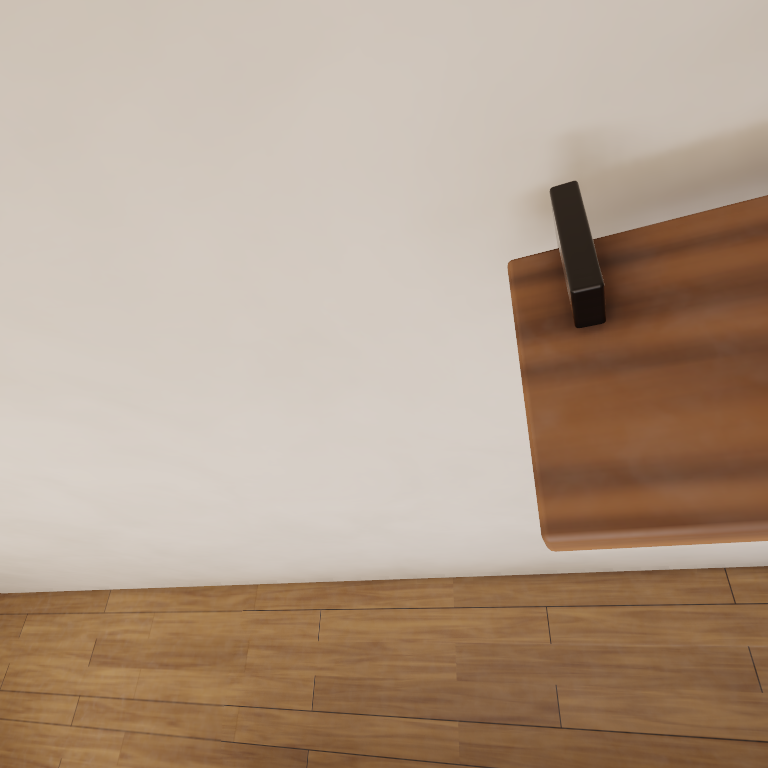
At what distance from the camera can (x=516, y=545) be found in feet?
5.21

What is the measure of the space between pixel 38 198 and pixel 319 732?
7.321ft

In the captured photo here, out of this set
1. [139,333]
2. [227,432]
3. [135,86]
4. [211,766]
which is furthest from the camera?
[211,766]

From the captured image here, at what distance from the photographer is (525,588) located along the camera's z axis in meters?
1.99

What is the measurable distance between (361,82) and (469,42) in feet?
0.27

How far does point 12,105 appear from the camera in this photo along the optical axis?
1.282 feet

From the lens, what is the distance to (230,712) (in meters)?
2.20

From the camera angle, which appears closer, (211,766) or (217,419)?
(217,419)

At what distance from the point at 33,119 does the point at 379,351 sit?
42.2 centimetres

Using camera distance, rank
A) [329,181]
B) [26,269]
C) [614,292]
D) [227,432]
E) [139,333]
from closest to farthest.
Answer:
[614,292] < [329,181] < [26,269] < [139,333] < [227,432]

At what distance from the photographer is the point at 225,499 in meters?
1.27

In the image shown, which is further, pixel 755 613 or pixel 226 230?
pixel 755 613

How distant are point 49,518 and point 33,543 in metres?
0.45

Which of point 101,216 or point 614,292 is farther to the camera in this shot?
point 101,216

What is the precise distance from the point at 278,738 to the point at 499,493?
1.69 meters

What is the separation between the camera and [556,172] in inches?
16.77

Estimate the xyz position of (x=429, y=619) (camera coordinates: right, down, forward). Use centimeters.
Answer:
(19.0, 98.5, 207.0)

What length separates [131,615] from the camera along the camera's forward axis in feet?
8.75

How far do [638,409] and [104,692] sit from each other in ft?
10.21

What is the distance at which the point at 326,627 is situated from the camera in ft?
7.29

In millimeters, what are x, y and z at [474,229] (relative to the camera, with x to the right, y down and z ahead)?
(88, -151, 483)

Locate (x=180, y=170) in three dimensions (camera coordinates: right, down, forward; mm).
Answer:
(-179, -188, 437)

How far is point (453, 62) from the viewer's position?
353 mm
